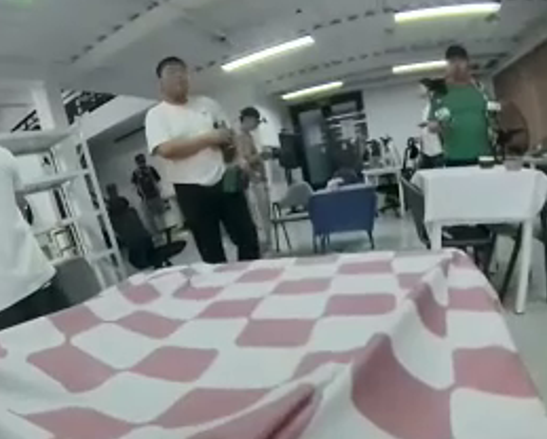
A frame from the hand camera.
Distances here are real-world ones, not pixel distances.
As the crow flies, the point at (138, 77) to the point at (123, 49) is 0.90 metres.
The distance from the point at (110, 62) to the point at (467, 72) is 3.86 metres.
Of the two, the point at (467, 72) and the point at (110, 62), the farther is the point at (110, 62).
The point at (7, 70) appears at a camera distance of 2.73 metres.
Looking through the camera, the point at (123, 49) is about 3.62 metres away.
